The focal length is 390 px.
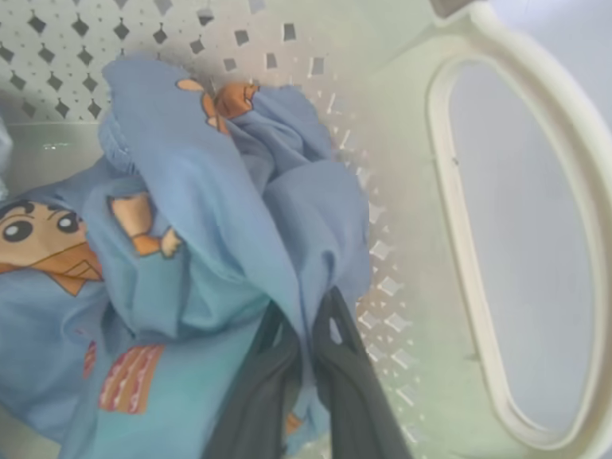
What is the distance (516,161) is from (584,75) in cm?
17.7

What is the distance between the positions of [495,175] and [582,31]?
0.850 ft

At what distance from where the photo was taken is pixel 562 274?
35.1cm

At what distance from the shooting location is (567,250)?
1.176 feet

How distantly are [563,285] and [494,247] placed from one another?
9.0 cm

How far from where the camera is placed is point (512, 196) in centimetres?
34.3

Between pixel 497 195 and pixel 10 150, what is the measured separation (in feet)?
1.104

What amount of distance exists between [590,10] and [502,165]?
0.946 ft

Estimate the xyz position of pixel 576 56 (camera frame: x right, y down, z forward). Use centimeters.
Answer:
(30.0, -19.3, 42.5)

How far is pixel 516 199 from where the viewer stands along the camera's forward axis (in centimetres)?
34.5

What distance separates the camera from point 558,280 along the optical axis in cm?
34.8

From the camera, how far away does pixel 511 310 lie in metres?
0.320

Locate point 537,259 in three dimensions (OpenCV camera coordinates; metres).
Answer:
(0.209, 0.028, 0.342)

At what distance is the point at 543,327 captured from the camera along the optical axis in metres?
0.330

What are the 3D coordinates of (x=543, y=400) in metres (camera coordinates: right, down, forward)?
(0.202, 0.145, 0.312)

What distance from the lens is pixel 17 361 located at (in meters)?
0.155

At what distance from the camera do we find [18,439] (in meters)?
0.163

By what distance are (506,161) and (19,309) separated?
365 millimetres
